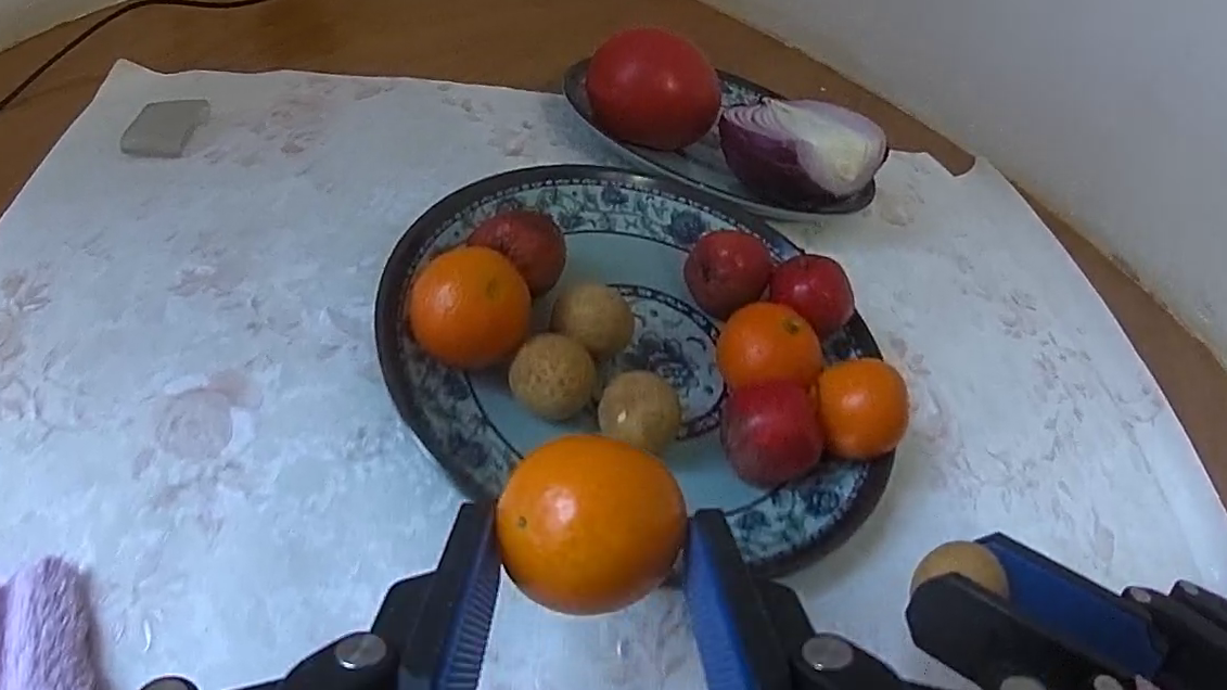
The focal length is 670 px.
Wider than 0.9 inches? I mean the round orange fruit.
Yes.
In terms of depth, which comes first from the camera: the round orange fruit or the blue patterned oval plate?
The round orange fruit.
